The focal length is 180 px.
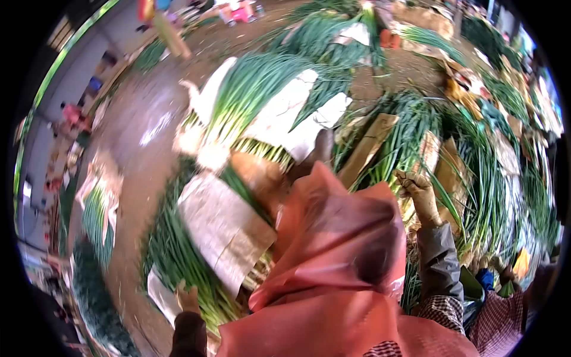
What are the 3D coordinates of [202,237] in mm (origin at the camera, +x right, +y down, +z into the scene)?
(-369, 241, 679)

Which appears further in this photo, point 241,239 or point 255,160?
point 255,160

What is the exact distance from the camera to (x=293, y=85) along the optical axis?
0.930m

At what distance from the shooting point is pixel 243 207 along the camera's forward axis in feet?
2.402

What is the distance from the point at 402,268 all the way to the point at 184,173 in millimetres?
1171

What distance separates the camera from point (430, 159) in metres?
0.698

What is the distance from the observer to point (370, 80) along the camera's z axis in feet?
3.516

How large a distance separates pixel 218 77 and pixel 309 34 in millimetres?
902

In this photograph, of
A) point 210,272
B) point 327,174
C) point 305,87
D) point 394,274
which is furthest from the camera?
point 305,87

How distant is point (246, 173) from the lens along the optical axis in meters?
0.849

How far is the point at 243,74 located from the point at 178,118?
31.74 inches

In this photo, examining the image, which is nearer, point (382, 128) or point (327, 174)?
point (327, 174)

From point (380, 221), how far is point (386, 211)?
3.2 cm

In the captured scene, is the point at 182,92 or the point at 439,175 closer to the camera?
the point at 439,175

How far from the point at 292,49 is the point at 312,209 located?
144.4 centimetres

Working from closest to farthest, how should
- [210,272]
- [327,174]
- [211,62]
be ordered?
[327,174] < [210,272] < [211,62]

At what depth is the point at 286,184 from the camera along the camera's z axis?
0.913 m

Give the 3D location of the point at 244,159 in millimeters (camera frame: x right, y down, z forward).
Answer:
(-218, -96, 845)

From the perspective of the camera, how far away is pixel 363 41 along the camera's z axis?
1.145 metres

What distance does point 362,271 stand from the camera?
1.317ft

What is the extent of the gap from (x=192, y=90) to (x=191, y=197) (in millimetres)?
540

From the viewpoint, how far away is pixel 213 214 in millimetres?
716

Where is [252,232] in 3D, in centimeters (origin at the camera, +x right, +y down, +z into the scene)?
(-14.4, 20.1, 66.3)
